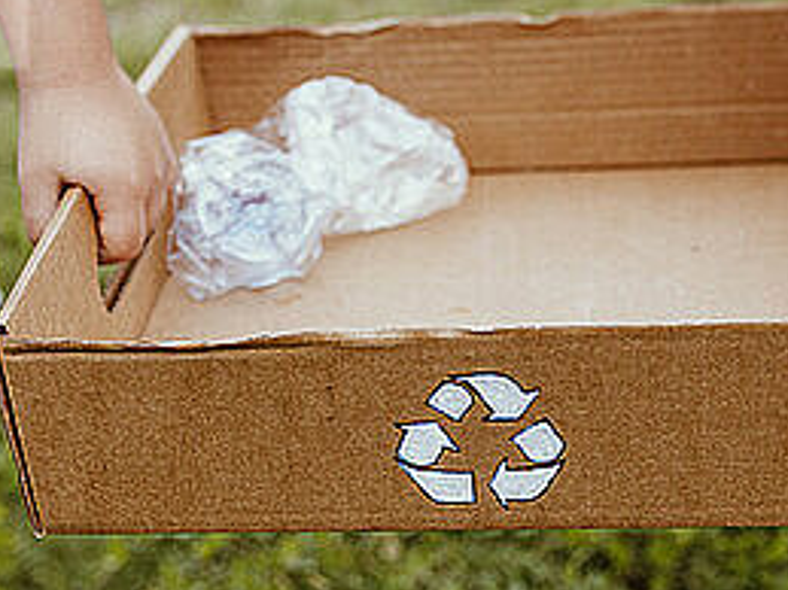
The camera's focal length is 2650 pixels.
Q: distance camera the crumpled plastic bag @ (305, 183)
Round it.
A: about 1.3 meters
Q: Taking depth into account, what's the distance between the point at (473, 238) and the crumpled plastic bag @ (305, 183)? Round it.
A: about 0.1 meters
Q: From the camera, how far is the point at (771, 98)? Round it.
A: about 1.4 meters
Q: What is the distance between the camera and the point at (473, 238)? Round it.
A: about 1.3 meters
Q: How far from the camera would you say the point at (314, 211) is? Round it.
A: about 1.3 meters
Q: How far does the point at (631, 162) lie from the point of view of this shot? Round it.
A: about 1.4 meters
